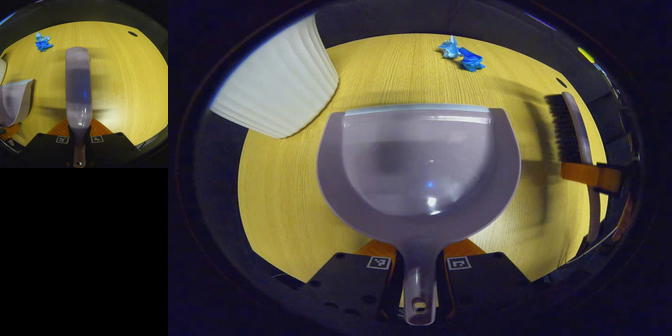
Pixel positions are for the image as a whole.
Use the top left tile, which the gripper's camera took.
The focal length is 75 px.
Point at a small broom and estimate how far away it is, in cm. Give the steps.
Pixel: (77, 88)
Opposite edges: (65, 107), (91, 107)
Size in pixels = 91 - 65 = 26 px
True size ~ 3.8 cm
Distance from the camera = focal length * true size / size in pixels = 75 * 3.8 / 26 = 11.0 cm
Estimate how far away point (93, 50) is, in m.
0.20
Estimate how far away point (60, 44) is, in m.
0.23
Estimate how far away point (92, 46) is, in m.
0.21
